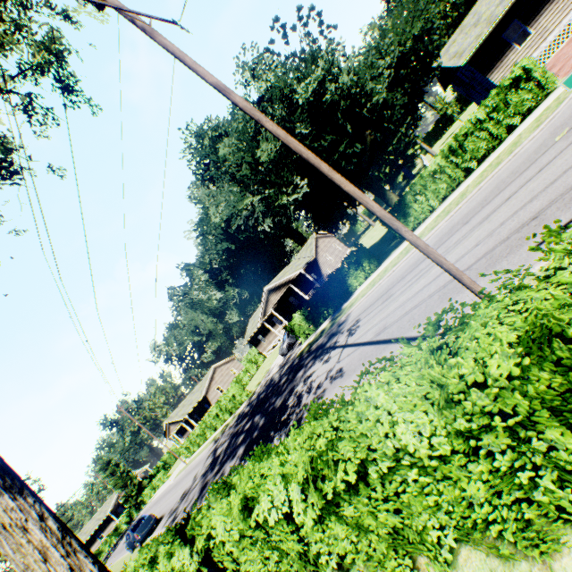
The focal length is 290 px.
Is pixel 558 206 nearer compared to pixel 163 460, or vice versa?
pixel 558 206

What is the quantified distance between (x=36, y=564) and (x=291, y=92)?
1730 cm

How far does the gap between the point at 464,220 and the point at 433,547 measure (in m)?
11.4

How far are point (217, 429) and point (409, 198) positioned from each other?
3436 centimetres

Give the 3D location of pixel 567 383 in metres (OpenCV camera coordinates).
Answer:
(1.92, 0.67, 1.95)

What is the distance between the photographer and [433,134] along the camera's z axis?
6278cm

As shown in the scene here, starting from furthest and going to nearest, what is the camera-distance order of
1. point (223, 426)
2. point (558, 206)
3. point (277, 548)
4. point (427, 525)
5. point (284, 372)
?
point (223, 426) → point (284, 372) → point (558, 206) → point (277, 548) → point (427, 525)

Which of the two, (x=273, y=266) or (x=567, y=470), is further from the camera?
(x=273, y=266)

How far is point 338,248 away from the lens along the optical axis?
153ft

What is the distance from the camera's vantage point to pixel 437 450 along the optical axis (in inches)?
104

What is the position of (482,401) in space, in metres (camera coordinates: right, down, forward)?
(1.48, 0.88, 2.16)

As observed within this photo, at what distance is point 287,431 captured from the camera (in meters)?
12.1

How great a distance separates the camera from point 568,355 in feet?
6.15

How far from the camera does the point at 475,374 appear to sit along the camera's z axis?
83.5 inches

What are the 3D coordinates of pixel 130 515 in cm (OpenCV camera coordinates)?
(-2870, 4218, 5262)

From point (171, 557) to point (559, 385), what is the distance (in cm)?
988

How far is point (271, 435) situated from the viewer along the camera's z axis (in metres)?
13.7

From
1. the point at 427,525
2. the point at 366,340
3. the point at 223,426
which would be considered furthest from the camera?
the point at 223,426

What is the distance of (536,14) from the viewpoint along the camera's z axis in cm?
1862

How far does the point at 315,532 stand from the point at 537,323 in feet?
13.5

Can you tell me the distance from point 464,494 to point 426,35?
18527 millimetres

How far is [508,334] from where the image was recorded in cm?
210

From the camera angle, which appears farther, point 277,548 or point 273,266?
point 273,266
